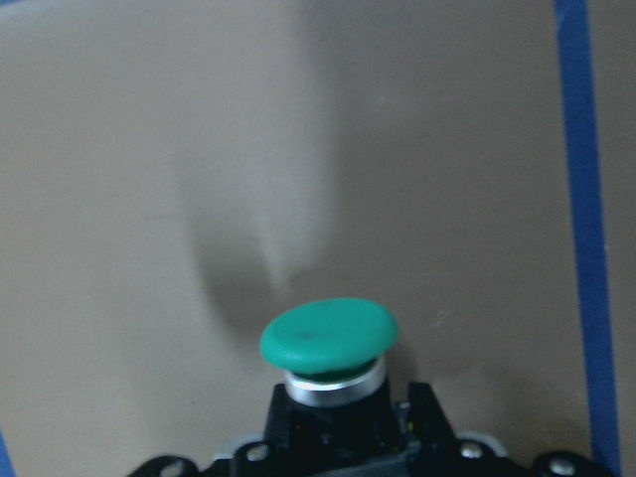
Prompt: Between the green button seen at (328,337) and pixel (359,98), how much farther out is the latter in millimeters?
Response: around 20 mm

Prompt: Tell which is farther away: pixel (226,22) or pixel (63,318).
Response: pixel (63,318)

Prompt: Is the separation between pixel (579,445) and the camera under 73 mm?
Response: no

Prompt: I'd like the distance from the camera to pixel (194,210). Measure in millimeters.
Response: around 165 mm

